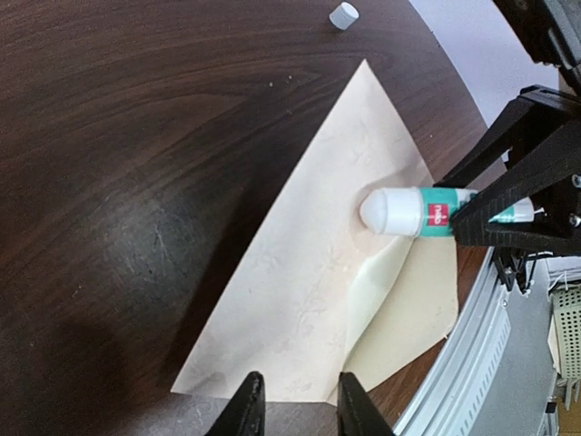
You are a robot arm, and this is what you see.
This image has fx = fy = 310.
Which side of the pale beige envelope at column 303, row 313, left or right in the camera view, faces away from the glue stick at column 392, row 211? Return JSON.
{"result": "left"}
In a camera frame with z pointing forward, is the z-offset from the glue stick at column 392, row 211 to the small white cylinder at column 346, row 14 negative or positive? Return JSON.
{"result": "positive"}
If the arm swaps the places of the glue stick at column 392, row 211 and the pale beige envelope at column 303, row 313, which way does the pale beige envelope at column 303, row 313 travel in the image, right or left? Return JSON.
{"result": "right"}
